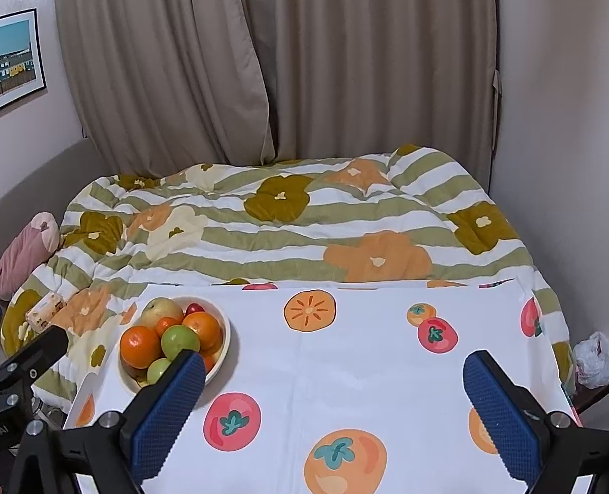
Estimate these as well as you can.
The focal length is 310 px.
**Question:** Range to the spot at (267, 223)? Round it.
**Answer:** 101 cm

**Question:** Range to the bowl near (225, 324)? Round it.
**Answer:** 42 cm

**Question:** Range to the spot at (383, 120)? Round it.
**Answer:** 128 cm

**Question:** Range to the spot at (366, 47)? Round it.
**Answer:** 108 cm

**Question:** Range to the spot at (468, 447)? Round it.
**Answer:** 26 cm

**Question:** Range to the spot at (241, 439)? Round it.
**Answer:** 31 cm

**Question:** Tell which is farther away: the spot at (480, 139) or the spot at (468, 293).
**Answer:** the spot at (480, 139)

